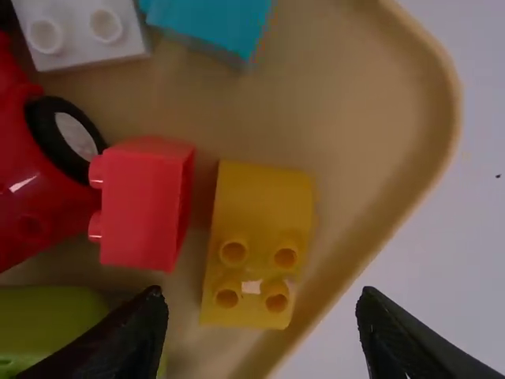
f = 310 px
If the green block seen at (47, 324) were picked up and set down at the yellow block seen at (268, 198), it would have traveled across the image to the right.
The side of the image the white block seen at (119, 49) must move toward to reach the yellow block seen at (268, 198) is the right.
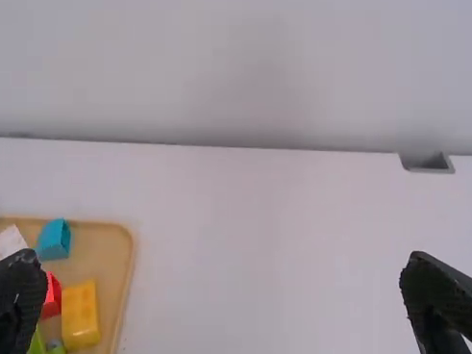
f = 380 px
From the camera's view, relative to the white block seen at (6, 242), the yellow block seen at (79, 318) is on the right.
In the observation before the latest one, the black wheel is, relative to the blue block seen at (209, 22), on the left.
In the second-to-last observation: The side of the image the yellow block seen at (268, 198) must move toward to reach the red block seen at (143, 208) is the left.
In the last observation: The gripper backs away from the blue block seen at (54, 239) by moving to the right.
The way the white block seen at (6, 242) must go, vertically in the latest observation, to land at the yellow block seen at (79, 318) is down.
